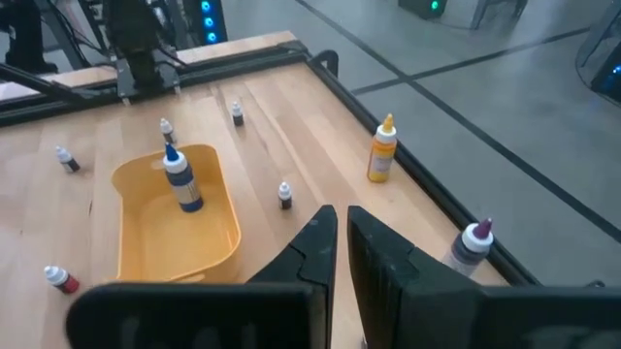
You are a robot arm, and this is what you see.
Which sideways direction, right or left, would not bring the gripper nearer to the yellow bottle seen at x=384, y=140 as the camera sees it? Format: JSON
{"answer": "left"}

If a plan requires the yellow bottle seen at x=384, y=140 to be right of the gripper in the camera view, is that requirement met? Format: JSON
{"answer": "yes"}

